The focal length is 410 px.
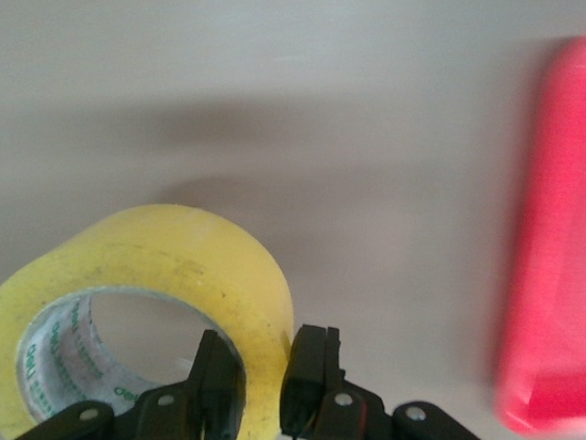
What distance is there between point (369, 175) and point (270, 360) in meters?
0.191

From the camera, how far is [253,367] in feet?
0.444

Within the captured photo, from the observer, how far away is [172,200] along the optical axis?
0.291 meters

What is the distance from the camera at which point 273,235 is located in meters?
0.308

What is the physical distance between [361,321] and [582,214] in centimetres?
19.2

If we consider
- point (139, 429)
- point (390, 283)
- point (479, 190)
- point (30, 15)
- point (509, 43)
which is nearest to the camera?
point (139, 429)

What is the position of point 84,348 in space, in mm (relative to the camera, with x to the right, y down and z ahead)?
(-93, 57, 183)

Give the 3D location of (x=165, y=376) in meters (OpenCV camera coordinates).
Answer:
(-0.105, 0.129, 0.341)

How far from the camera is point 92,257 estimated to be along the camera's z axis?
0.408ft

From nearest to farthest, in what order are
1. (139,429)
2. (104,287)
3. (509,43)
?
(139,429)
(104,287)
(509,43)

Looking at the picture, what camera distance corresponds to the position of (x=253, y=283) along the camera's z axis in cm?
13.9

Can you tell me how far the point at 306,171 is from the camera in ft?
0.963

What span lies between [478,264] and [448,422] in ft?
0.830

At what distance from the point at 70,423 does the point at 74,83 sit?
226 mm

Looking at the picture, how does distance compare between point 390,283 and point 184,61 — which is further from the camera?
point 390,283

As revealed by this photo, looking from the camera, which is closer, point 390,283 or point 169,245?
point 169,245

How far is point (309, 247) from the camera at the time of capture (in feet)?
1.028

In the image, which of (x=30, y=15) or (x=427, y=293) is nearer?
(x=30, y=15)

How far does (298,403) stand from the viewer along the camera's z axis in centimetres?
12.2

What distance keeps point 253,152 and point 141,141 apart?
7.5 cm

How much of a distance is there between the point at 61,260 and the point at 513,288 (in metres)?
0.336

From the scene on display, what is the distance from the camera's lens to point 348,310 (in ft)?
1.100

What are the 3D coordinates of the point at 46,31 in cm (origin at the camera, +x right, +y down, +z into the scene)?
(-15.0, -11.5, 24.9)
